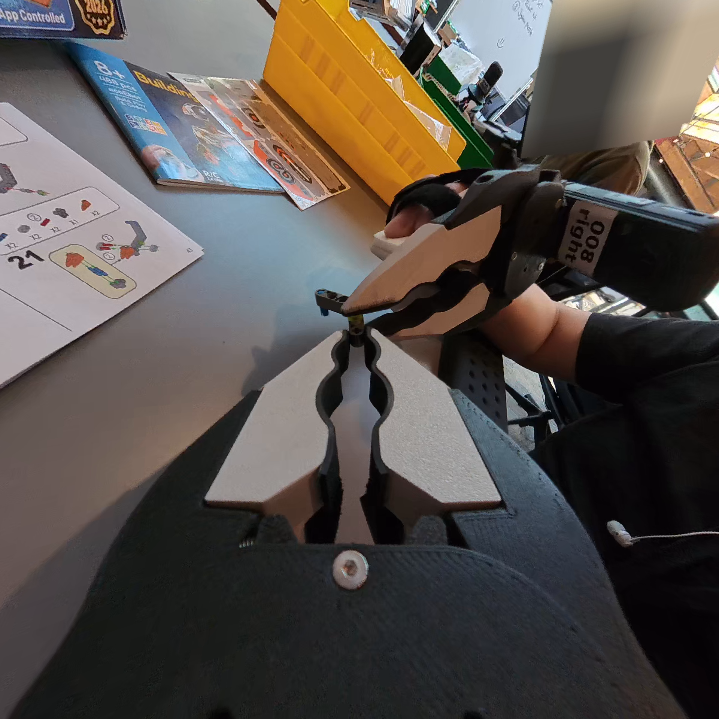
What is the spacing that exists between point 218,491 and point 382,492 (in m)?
0.04

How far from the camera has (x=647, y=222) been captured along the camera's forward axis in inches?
5.98

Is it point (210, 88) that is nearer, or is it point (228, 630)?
point (228, 630)

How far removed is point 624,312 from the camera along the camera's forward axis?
2144mm

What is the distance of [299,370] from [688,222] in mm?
190

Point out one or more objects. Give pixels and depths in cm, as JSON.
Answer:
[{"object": "blue manual", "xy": [175, 132], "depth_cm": 24.5}, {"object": "short dark pin", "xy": [355, 334], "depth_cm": 14.5}, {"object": "yellow bin", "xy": [350, 97], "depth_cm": 37.5}, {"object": "sticker sheet", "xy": [272, 140], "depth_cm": 33.5}, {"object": "dark grey beam", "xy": [330, 299], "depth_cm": 15.4}, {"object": "open instruction booklet", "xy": [78, 241], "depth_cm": 16.5}]

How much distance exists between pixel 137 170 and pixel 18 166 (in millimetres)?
63

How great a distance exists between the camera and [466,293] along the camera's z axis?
18.2 cm

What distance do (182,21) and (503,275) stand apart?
458 mm

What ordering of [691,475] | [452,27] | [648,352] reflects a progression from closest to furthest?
[691,475] → [648,352] → [452,27]

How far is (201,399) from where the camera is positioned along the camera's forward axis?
168 millimetres

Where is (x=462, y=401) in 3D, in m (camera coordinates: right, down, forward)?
(0.031, 0.013, 0.091)

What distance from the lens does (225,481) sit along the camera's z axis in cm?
6.9

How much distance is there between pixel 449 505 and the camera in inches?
2.50

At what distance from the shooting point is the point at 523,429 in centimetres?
188.8

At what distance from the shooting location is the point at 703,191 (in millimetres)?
4833

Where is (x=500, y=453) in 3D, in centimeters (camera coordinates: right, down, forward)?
(3.5, 2.3, 7.4)

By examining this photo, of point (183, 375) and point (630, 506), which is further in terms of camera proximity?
point (630, 506)
